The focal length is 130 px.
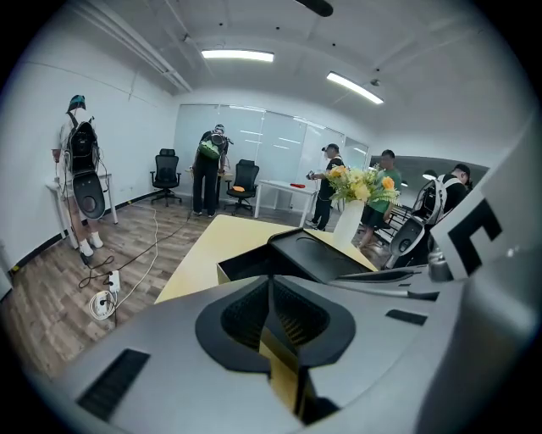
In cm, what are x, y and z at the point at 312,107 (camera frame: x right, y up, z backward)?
(100.4, 257.8, -243.4)

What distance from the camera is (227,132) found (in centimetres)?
247.9

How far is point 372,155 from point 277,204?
10.191 feet

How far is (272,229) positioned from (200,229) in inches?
59.16

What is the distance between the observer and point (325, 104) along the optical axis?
2412 mm

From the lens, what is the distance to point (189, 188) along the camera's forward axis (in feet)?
9.170

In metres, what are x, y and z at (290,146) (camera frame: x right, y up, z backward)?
(0.463, 1.592, -2.722)

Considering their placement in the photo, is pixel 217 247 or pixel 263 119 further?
pixel 263 119

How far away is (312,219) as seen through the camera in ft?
8.399

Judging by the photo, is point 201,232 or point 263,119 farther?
point 263,119

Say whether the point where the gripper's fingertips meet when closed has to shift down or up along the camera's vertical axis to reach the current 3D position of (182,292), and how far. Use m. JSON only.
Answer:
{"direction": "down", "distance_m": 0.069}

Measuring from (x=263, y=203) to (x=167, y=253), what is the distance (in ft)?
7.664

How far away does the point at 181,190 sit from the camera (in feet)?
9.120

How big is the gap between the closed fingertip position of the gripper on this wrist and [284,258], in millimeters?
128

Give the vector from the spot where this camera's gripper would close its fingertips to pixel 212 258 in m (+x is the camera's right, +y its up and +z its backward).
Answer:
(-0.134, -0.042, -0.147)

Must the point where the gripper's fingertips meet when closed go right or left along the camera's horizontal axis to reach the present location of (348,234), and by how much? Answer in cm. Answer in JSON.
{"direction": "right", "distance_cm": 23.0}

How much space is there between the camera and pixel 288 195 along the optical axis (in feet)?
10.102

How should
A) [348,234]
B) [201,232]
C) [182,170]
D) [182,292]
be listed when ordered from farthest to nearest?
[182,170]
[201,232]
[348,234]
[182,292]

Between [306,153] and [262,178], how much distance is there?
1.206 m

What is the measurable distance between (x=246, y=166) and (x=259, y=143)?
0.701 metres

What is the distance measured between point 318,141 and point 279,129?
37.59 inches

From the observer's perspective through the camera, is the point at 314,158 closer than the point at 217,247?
No

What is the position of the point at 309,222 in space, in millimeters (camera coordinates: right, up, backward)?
(812, -154, -2612)

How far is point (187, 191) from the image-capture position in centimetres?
280.9

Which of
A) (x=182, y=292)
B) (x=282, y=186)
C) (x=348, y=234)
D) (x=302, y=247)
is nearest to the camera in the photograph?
(x=182, y=292)

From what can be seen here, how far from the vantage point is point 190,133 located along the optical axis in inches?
93.53

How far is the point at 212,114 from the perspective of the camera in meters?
2.291
